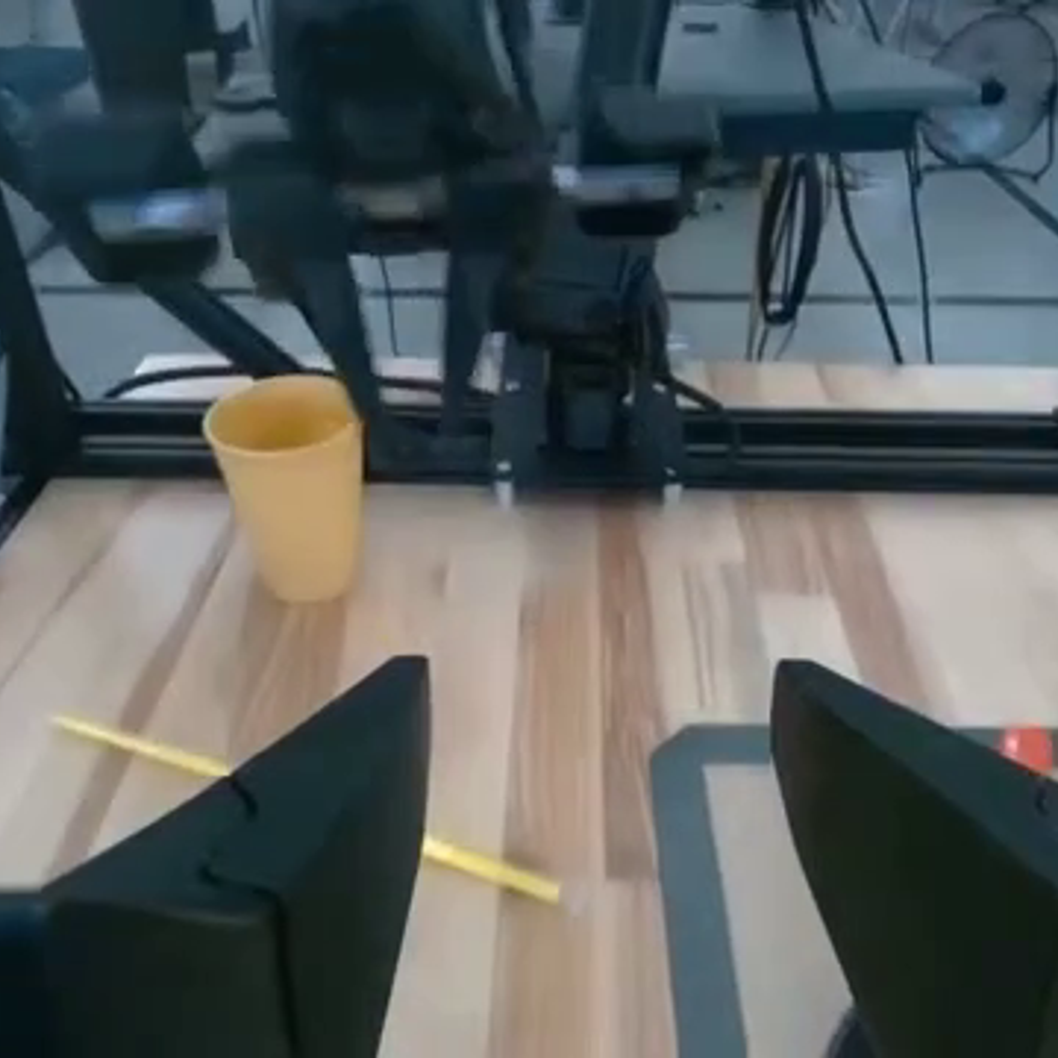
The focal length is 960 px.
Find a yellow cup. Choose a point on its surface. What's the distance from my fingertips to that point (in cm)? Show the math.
Where the fingertips would meet: at (605, 698), depth ≈ 10.9 cm
Yellow cup: at (280, 427), depth ≈ 51.9 cm
Ahead = object depth - fingertip depth = 51.9 - 10.9 = 41.0 cm
Right of the fingertips ≈ -13.6 cm
Down from the fingertips ≈ -7.7 cm
Straight-line distance = √(ahead² + right² + down²) = √(41.0² + (-13.6)² + (-7.7)²) = 43.9 cm
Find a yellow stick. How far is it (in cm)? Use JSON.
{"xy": [456, 856], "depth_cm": 40.0}
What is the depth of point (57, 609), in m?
0.533
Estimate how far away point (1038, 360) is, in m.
2.636
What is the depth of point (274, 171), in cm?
25.3
